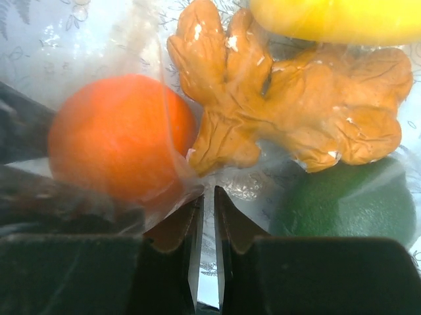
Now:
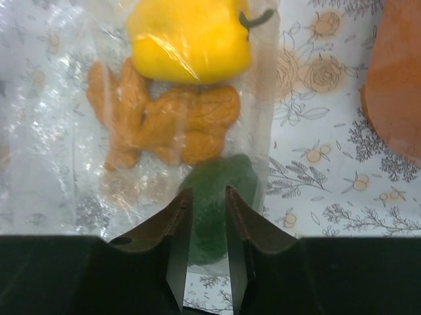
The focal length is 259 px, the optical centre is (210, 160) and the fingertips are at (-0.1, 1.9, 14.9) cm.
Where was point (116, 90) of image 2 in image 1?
[226, 38]
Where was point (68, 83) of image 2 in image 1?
[135, 12]
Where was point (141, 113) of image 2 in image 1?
[266, 74]
